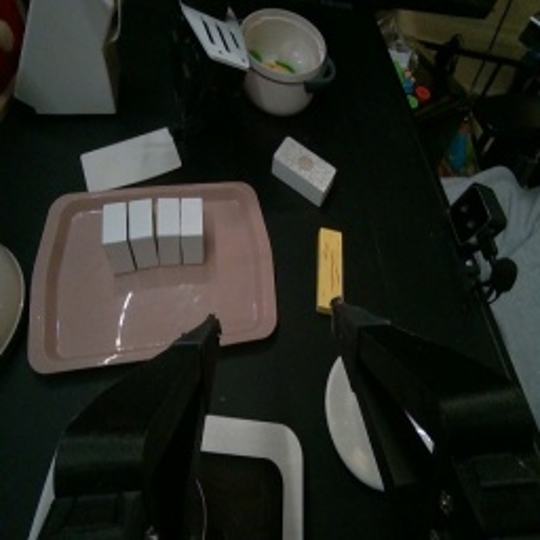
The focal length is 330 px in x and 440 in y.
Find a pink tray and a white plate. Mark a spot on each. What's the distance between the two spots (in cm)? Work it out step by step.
Pink tray: pixel (83, 315), depth ≈ 31.0 cm
White plate: pixel (13, 306), depth ≈ 29.6 cm
Difference across the image ≈ 5.6 cm
Depth difference = 31.0 − 29.6 = 1.4 cm
Distance = √(difference across the image² + depth difference²) = √(5.6² + 1.4²) = 5.8 cm
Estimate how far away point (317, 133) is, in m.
0.46
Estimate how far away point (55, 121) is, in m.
0.41
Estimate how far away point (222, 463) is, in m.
0.27
